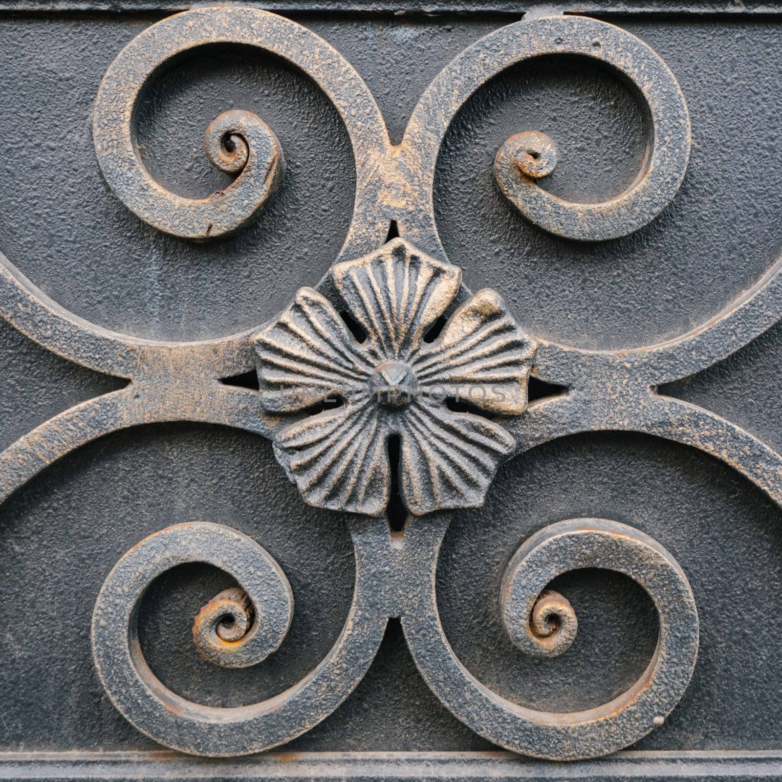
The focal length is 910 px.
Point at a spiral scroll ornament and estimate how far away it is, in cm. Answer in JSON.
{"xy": [557, 633], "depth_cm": 36.5}
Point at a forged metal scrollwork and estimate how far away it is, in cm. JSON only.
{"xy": [421, 621], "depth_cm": 36.8}
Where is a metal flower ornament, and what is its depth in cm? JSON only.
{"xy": [393, 384], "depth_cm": 34.7}
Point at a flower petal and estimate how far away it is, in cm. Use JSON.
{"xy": [397, 295], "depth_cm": 35.4}
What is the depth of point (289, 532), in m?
0.38
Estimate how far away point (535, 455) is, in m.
0.38
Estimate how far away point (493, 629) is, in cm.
38.2
